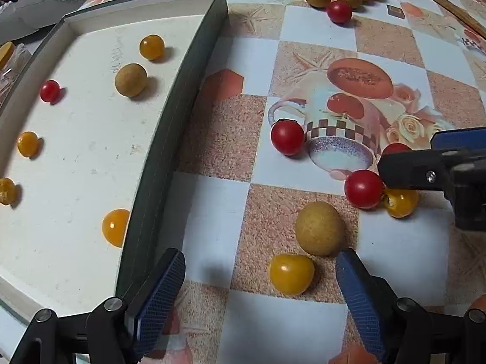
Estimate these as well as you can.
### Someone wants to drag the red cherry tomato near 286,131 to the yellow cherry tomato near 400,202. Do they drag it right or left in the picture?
Right.

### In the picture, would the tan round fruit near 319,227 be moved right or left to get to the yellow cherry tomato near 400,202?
Right.

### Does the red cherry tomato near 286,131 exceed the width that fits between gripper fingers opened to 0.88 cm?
Yes.

